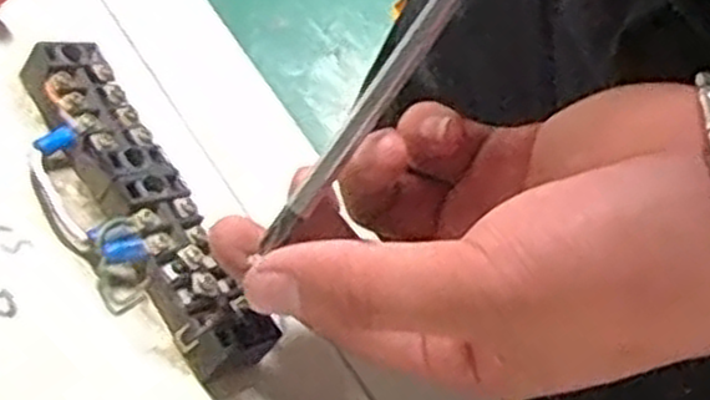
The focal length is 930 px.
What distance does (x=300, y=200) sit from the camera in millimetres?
244

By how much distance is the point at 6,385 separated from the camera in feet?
0.754

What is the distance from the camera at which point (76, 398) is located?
0.239 m

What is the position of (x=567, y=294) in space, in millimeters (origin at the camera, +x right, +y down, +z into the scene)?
(48, 21, 211)

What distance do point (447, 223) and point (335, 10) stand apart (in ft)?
4.131

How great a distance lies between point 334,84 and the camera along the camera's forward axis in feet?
4.737

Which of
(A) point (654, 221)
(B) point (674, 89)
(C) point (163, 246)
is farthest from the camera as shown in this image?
(C) point (163, 246)

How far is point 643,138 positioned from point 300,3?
1313 mm

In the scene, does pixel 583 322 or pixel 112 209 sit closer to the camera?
pixel 583 322

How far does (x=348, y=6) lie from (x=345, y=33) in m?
0.045

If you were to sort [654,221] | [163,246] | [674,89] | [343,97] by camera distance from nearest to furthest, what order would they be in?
1. [654,221]
2. [674,89]
3. [163,246]
4. [343,97]

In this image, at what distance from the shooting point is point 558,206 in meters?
0.218

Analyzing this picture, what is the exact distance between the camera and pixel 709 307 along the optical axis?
0.690 ft

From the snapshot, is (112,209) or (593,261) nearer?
(593,261)

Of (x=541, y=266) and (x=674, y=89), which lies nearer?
(x=541, y=266)

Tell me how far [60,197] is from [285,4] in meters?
1.262

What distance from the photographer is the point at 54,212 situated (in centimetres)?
27.2

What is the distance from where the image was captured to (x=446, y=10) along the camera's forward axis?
0.789ft

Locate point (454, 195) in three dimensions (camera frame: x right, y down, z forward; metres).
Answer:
(0.030, -0.002, 0.282)

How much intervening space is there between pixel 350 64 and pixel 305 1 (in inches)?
5.39

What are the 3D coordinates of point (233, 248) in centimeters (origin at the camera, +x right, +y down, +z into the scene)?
(-3.2, 1.3, 25.0)

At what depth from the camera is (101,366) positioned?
0.816ft
